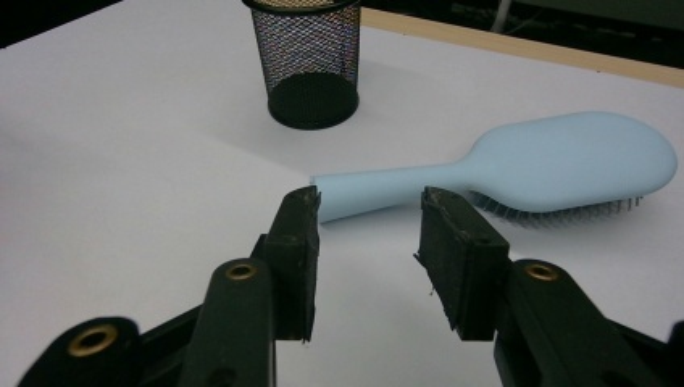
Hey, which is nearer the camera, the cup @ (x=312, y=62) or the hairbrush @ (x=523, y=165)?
The hairbrush, it seems.
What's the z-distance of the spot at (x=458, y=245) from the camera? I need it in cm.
Roughly 7.6 centimetres.
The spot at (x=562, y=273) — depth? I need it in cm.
6.9 centimetres from the camera.
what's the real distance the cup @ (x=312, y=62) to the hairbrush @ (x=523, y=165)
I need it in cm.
approx 15.8 centimetres
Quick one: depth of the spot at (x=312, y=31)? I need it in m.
The spot at (x=312, y=31) sits about 0.234 metres away.
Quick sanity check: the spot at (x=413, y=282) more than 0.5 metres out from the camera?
No.
